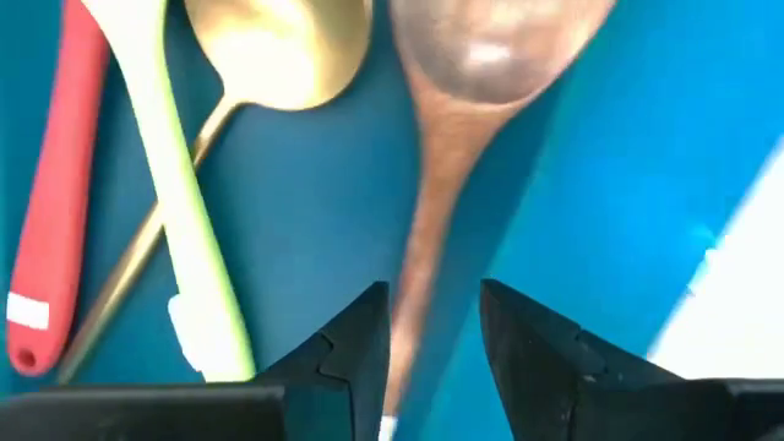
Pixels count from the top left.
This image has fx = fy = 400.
to reach the wooden spoon @ 472,110 the gripper should move how much each direction in its frame
No need to be exact. Write numbers in words. right zero inches, then up two inches, then forward one inch
Tell me the horizontal and vertical moves to align the end effector with the red utensil @ 55,184. No need to be exact. Write numbers in words. left five inches, then up one inch
What forward advance puts the fingertips level with the red utensil @ 55,184? No need to be exact. Write numbers in words. one inch
What lateral and vertical jog brings the TCP onto the line toward the light green utensil @ 172,196? No need to be exact. Write numbers in words. left three inches, then up one inch
Looking at this wrist-camera photo, should the end effector go up or down to be pointed right at the gold spoon @ 263,61? up
